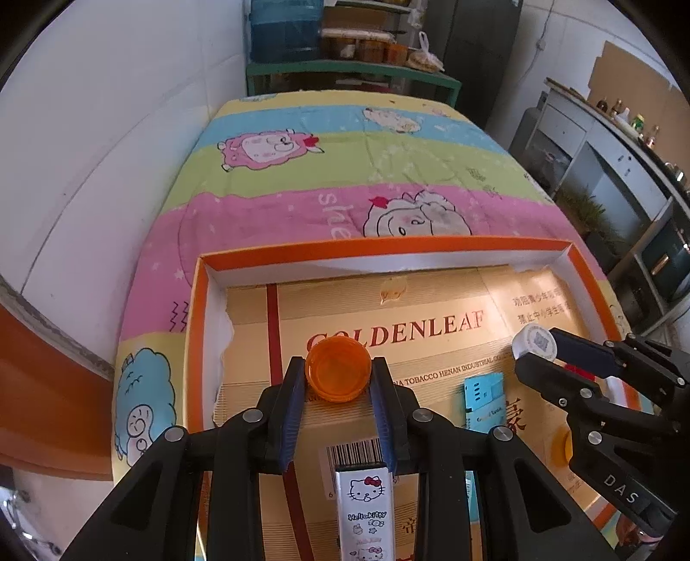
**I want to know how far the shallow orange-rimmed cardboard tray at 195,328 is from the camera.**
around 11.3 cm

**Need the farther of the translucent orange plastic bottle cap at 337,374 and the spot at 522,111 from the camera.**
the spot at 522,111

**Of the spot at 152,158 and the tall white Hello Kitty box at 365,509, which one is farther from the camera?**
the spot at 152,158

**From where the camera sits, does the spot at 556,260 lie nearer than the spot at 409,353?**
no

